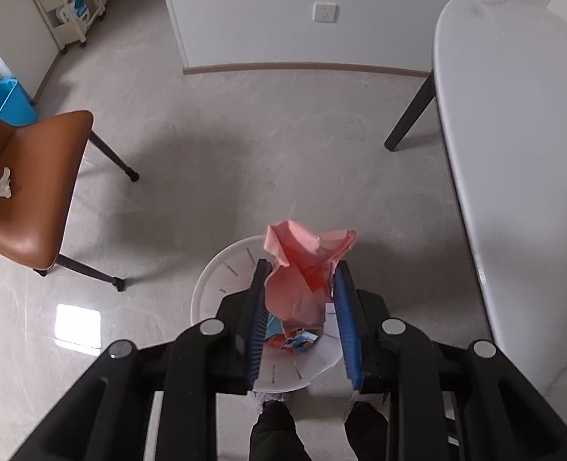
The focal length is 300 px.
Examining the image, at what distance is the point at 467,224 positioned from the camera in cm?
25.5

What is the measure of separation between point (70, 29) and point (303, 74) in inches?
61.28

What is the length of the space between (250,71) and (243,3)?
36.8 centimetres

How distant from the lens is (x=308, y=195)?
1.063 meters

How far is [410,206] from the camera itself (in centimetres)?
105.7

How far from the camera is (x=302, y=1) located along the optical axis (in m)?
0.891

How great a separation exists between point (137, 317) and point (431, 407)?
1.065m

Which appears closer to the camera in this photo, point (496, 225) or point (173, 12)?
point (496, 225)

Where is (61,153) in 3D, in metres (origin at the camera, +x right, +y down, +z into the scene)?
(-0.583, -0.180, 0.606)

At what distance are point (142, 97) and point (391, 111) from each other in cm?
115.0

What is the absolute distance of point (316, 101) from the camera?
1.190m

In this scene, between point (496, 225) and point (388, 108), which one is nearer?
point (496, 225)

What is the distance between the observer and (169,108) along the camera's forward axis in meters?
1.174

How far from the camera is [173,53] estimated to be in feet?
4.206

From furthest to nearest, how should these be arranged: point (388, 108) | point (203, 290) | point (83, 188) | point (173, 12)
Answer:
point (388, 108) → point (83, 188) → point (173, 12) → point (203, 290)

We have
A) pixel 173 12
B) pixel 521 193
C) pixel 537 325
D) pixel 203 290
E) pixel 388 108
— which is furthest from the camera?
pixel 388 108

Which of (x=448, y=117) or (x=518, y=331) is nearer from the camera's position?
(x=518, y=331)

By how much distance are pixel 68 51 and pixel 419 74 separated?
2.177 metres

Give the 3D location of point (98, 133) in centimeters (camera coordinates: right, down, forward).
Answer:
(-85.9, -41.7, 114.1)

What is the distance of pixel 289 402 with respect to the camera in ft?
2.737

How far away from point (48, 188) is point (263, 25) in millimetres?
988

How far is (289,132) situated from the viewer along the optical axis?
1.140m

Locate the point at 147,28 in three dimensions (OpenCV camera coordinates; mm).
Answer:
(-843, -1178, 1364)
